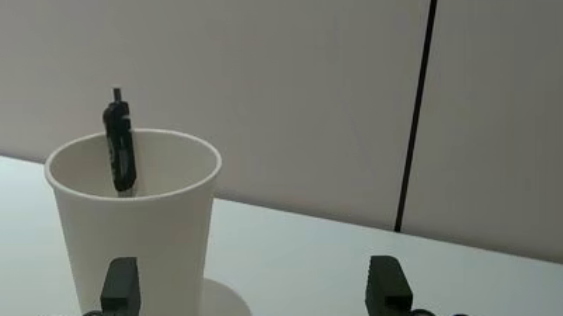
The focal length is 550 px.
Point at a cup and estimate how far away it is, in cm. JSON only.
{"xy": [157, 226], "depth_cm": 25.2}
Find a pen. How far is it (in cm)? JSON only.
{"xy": [118, 127], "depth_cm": 30.6}
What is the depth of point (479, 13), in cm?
36.4
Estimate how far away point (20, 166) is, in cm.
53.7
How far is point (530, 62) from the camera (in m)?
0.36
